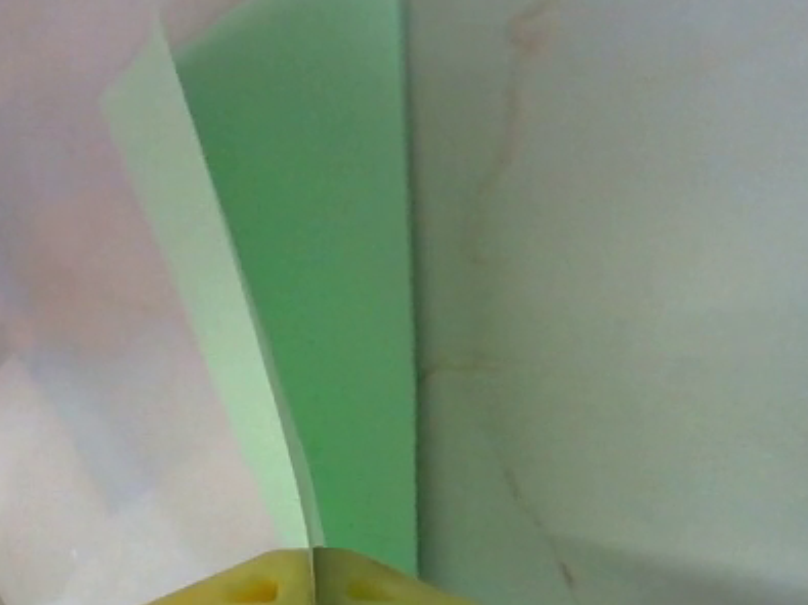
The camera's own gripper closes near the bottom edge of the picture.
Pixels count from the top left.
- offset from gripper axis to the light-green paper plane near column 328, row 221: 0.002 m right; 0.030 m up
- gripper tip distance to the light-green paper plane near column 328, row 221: 0.051 m
